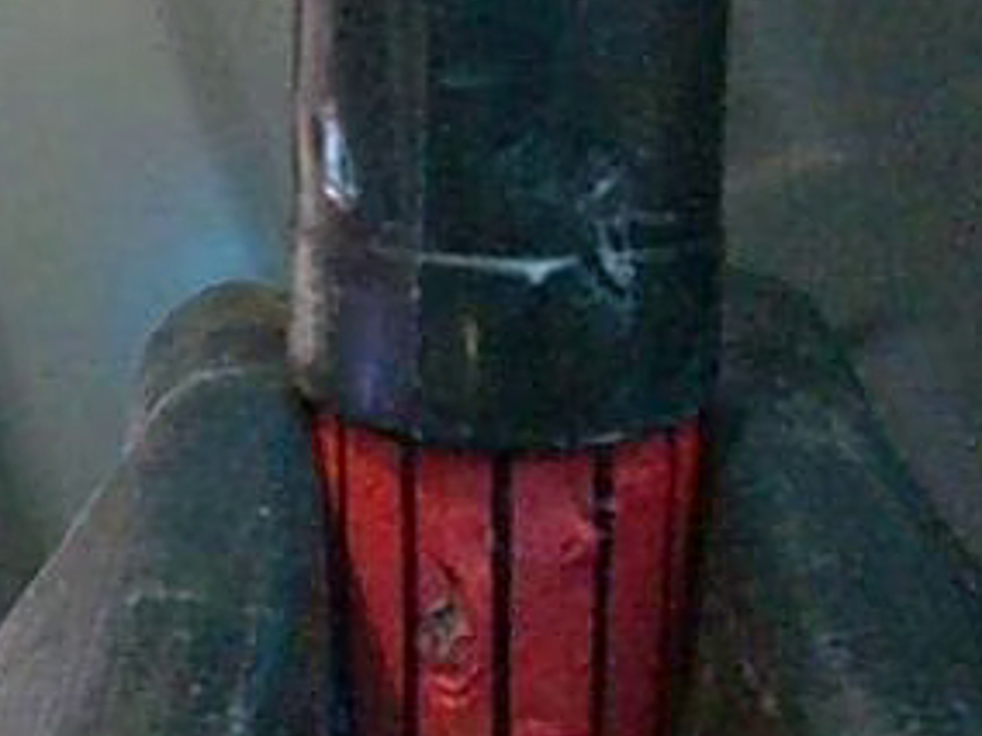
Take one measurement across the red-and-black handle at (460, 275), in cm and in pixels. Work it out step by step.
Physical size ≈ 2.1 cm
Opposite edges: (296, 273), (715, 279)
Size in the image = √((715 - 296)² + (279 - 273)²) = 419 px
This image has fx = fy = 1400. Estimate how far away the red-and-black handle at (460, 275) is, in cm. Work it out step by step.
Distance from the camera = focal length · physical size / size in the image = 1400 · 2.1 / 419 = 7.0 cm
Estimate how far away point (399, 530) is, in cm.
6.9
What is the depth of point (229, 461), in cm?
6.7
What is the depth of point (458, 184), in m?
0.067
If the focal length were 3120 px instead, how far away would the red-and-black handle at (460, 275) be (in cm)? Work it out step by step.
Distance from the camera = focal length · physical size / size in the image = 3120 · 2.1 / 419 = 15.6 cm
